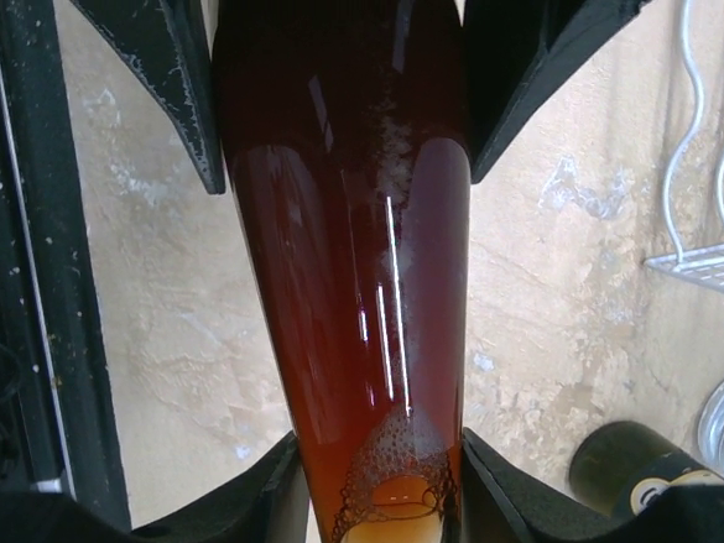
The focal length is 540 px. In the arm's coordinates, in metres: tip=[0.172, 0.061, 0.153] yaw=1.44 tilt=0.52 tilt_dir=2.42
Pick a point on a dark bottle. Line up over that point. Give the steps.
Dark bottle: pixel (626, 463)
Going straight down, the gripper lands at: (382, 435)
Error right in the image ≈ 0.197 m
Error up in the image ≈ -0.121 m
Image right, in the arm's axes = (cos(yaw), sin(yaw)) = (cos(1.44), sin(1.44)) = (0.130, 0.991)
Image up, in the arm's axes = (-sin(yaw), cos(yaw)) = (-0.991, 0.130)
Move = error right × image right + error up × image up = 0.197 × (0.130, 0.991) + (-0.121) × (-0.991, 0.130) = (0.146, 0.179) m
Goal = tip + move = (0.172, 0.061) + (0.146, 0.179) = (0.318, 0.240) m
Distance to move = √(0.146² + 0.179²) = 0.231 m
Lined up before moving (within 0.02 m)? 0.231 ≥ 0.02, so no
